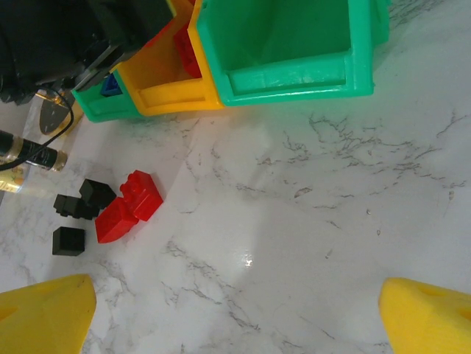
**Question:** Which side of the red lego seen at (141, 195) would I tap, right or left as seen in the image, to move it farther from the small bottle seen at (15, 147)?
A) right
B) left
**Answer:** B) left

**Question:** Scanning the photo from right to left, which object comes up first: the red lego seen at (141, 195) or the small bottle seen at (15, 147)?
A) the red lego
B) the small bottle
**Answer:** A) the red lego

